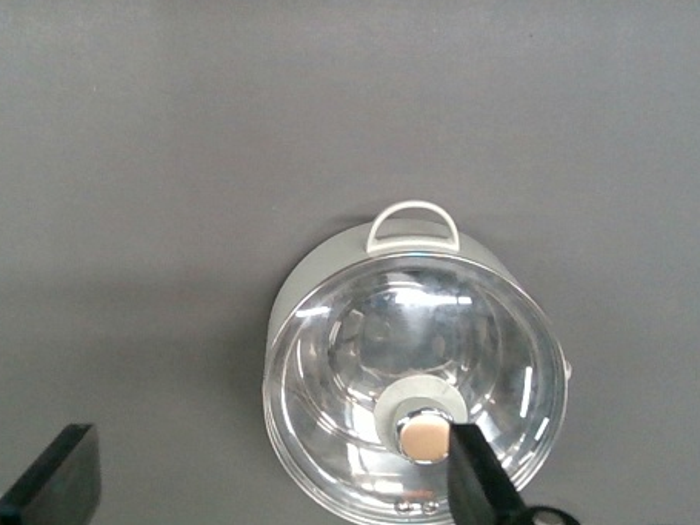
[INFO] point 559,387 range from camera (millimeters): 494
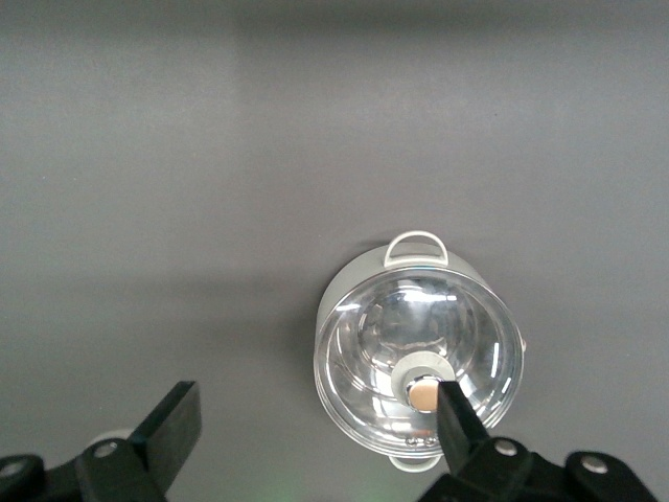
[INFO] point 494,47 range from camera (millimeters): 514
